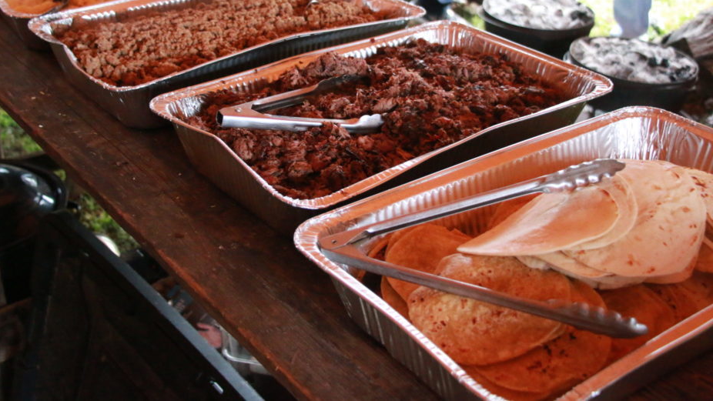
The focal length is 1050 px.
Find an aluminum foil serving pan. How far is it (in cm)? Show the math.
Location: (393, 175)
Edges: (189, 157), (608, 81)
Apparent size = sqrt((608 - 189)^2 + (157 - 81)^2) = 426 px
Physical size ≈ 43.3 cm
Depth = focal length * physical size / apparent size = 1050 * 43.3 / 426 = 106.7 cm
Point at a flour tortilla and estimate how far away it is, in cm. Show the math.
Location: (554, 222)
Edges: (461, 252), (627, 198)
Apparent size = sqrt((627 - 461)^2 + (252 - 198)^2) = 175 px
Physical size ≈ 14.7 cm
Depth = focal length * physical size / apparent size = 1050 * 14.7 / 175 = 88.2 cm
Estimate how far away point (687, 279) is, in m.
0.893
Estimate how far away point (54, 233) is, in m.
1.427
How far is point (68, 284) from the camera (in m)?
1.414
